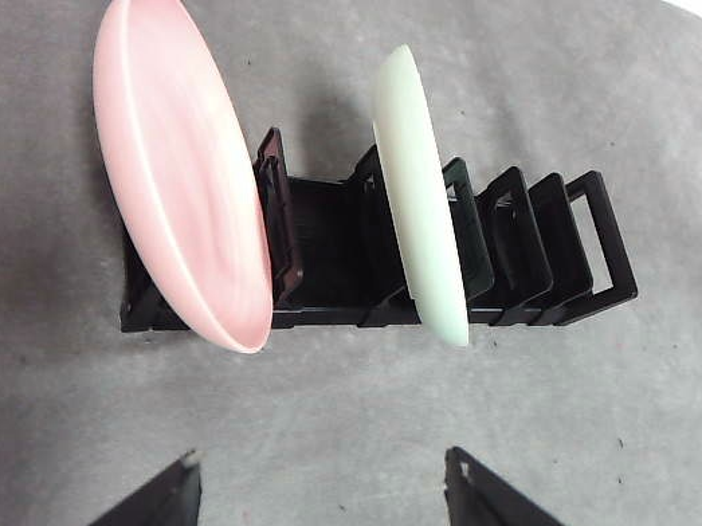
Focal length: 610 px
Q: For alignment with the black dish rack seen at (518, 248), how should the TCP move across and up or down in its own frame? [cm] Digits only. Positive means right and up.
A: [+16.2, -5.1]
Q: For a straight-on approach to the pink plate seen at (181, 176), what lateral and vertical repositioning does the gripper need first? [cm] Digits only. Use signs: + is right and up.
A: [-8.3, +2.7]
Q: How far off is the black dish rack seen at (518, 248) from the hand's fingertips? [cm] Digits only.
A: 43.3
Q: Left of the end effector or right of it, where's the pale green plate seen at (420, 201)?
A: right
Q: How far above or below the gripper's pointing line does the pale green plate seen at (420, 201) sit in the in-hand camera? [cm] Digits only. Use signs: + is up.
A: +1.6
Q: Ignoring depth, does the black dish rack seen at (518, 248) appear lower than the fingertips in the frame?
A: no
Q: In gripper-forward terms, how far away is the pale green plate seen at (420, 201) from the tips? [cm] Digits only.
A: 23.0
